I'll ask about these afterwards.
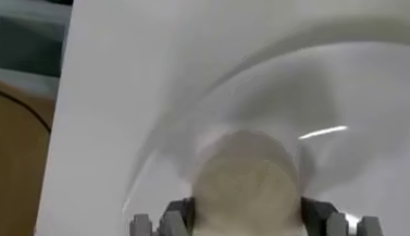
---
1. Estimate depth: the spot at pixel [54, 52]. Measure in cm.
87.2 centimeters
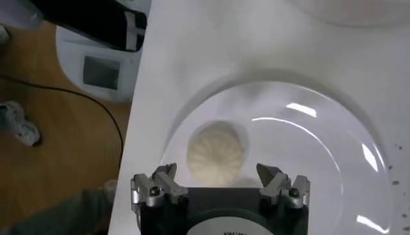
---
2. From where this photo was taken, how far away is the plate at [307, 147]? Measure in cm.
30.2 centimeters
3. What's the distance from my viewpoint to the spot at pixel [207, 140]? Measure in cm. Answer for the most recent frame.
28.3 centimeters
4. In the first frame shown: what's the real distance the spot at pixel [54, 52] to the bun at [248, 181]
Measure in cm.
77.4 centimeters
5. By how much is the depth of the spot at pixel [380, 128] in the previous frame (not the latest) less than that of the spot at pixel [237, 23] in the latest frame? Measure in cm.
10.3 centimeters
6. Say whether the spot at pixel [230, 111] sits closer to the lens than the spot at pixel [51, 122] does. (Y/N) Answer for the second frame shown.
Y
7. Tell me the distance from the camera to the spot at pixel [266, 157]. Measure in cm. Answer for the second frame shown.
31.0 centimeters
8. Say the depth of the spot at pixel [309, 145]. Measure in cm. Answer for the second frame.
30.1 centimeters
